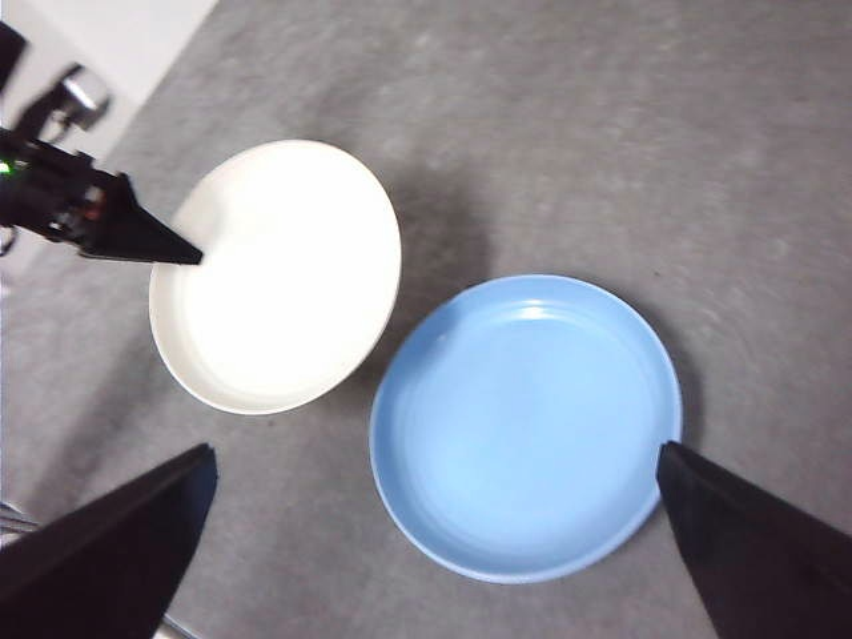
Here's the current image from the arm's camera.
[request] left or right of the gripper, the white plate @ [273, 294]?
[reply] left
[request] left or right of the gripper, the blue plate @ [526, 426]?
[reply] right
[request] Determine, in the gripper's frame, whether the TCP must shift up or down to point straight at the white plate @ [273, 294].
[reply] down
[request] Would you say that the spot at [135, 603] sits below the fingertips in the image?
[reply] yes
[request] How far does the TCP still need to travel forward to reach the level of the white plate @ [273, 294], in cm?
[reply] 32.4 centimetres
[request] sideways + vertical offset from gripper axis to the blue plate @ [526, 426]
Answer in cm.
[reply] right by 5.8 centimetres, then down by 13.6 centimetres
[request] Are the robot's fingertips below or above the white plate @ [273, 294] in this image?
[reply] below
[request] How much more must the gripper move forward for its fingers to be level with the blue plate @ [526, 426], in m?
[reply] 0.236 metres
